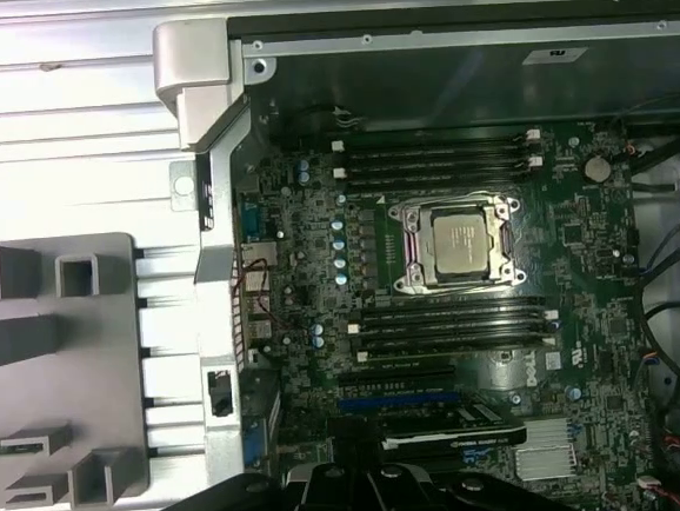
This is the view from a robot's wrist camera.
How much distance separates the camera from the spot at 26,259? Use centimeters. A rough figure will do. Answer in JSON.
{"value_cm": 34}
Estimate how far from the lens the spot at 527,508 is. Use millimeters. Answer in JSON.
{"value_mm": 99}
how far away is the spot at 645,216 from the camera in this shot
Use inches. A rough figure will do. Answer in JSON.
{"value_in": 15}
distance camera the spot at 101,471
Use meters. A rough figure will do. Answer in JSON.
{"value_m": 0.34}
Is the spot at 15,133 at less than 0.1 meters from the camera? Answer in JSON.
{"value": false}
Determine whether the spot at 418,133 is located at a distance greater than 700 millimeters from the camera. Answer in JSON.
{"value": false}
